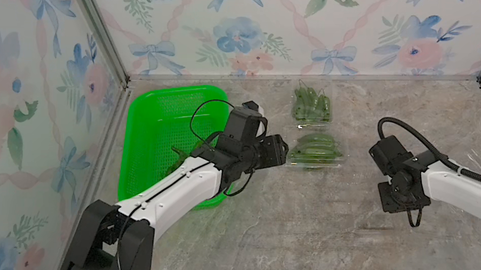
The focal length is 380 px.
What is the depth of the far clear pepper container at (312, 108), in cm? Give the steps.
Edges: (290, 104), (333, 113)
Real span ≈ 12.8 cm
Span in pixels = √((333 - 290)² + (113 - 104)²) = 44 px
Distance from the camera = focal length · real span / span in pixels = 380 · 12.8 / 44 = 110.5 cm
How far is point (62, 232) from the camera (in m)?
0.943
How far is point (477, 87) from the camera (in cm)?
122.6
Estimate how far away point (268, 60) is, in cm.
121.2
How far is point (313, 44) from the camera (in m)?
1.169
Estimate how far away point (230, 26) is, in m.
1.116
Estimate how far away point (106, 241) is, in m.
0.504
